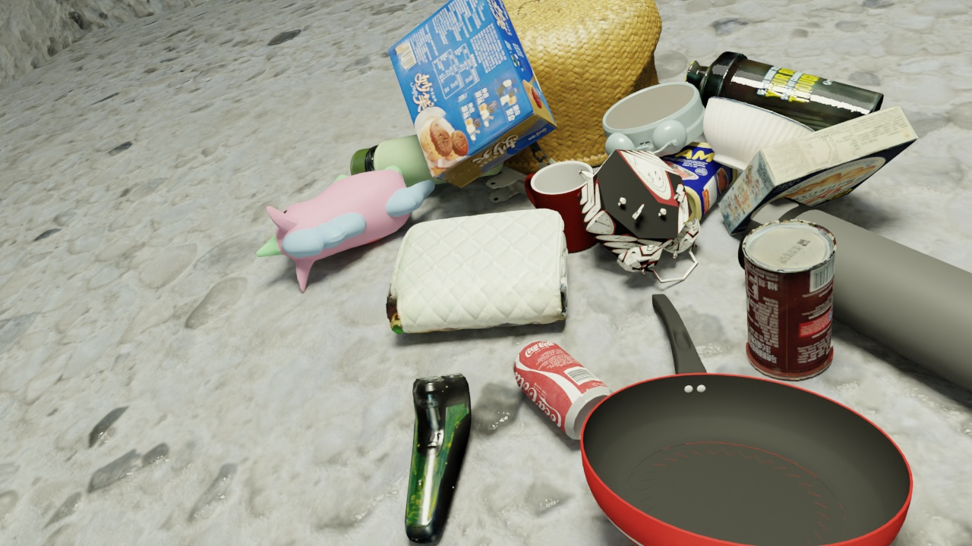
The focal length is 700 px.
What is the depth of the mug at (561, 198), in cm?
83.3
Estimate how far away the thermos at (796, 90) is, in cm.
86.9
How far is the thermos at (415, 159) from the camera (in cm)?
100.3
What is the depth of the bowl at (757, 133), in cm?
76.1
